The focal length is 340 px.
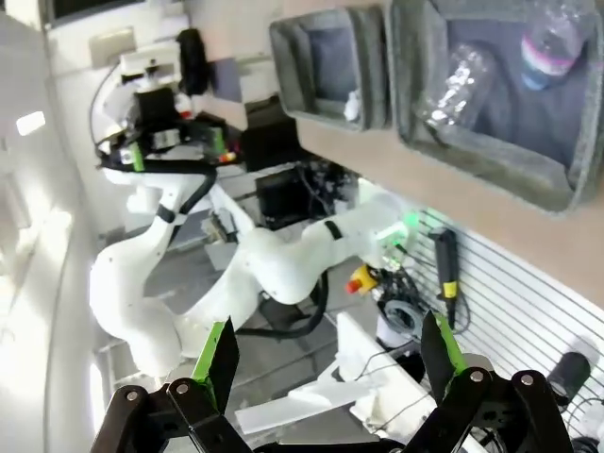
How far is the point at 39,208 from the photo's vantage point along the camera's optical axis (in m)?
2.756

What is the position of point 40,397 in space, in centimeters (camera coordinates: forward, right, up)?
(168.0, -175.7, -108.8)

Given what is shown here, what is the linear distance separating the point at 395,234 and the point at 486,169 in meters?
0.456

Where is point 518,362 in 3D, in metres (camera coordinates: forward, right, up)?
(0.625, 0.484, -0.279)

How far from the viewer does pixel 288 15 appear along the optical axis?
729mm

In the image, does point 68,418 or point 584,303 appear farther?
point 68,418

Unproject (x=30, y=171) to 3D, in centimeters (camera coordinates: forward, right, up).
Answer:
(269.9, -271.4, 66.3)

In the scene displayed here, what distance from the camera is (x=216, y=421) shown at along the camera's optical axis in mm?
84

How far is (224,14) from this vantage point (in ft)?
5.294

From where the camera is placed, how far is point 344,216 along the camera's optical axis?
0.837 m

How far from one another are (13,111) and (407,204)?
12.048 feet

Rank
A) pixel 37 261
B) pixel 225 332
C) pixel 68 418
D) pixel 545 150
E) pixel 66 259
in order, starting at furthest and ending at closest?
pixel 66 259 → pixel 37 261 → pixel 68 418 → pixel 545 150 → pixel 225 332

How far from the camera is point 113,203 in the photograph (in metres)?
5.053

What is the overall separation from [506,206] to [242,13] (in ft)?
5.174

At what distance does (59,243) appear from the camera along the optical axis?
312.5 cm

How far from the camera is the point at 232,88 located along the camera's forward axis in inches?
67.08

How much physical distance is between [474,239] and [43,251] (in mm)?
3398

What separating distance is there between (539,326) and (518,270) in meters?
0.125

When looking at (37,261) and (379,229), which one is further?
(37,261)

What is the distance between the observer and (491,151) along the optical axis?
400 millimetres

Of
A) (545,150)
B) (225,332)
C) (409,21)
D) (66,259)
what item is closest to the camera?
(225,332)

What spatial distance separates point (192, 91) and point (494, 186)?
7.084ft
